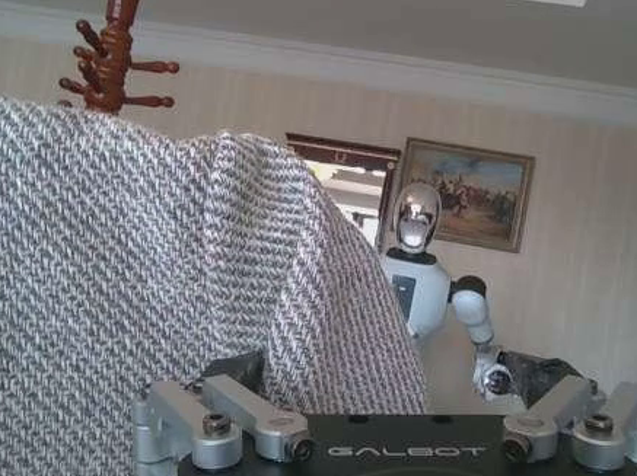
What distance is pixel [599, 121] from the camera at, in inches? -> 135.0in
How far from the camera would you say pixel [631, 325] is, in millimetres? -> 3332mm
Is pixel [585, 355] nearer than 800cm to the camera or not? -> yes
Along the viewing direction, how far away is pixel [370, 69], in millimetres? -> 3717mm
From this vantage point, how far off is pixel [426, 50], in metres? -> 3.435m
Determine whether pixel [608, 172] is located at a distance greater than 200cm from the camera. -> yes
